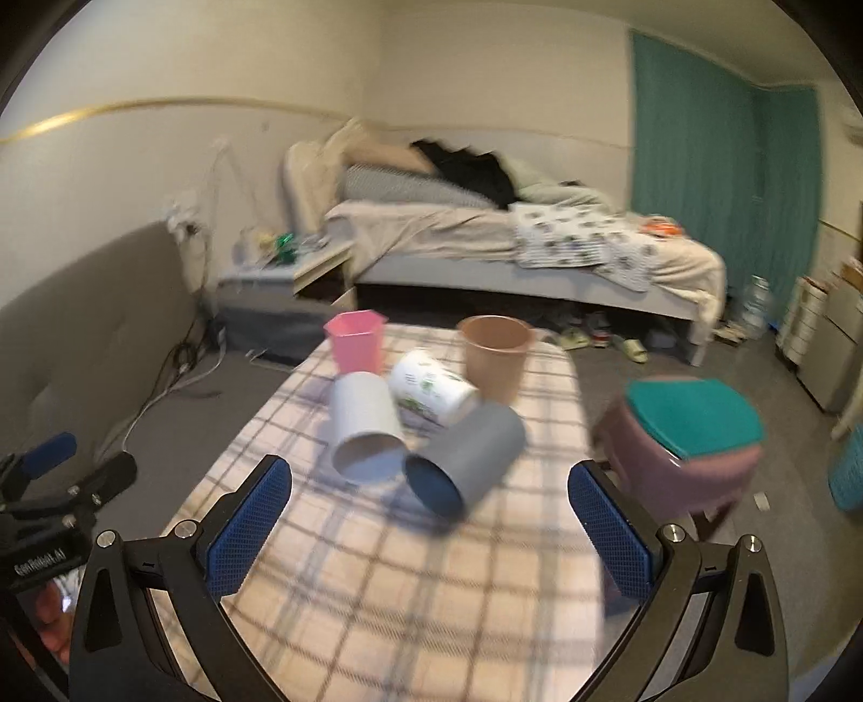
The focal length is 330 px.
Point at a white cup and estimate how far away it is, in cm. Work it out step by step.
Location: (424, 386)
Opposite edges: (416, 413), (448, 370)
Size in the image = sqrt((448 - 416)**2 + (413 - 370)**2) = 54 px
Physical size ~ 5.8 cm
Depth = focal length * physical size / size in the image = 330 * 5.8 / 54 = 35.4 cm
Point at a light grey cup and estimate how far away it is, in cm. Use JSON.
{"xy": [451, 473], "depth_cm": 23.3}
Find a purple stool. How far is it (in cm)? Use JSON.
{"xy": [678, 484], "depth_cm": 35.4}
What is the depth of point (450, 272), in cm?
143.6
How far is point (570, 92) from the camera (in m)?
1.91
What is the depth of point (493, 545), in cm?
24.4
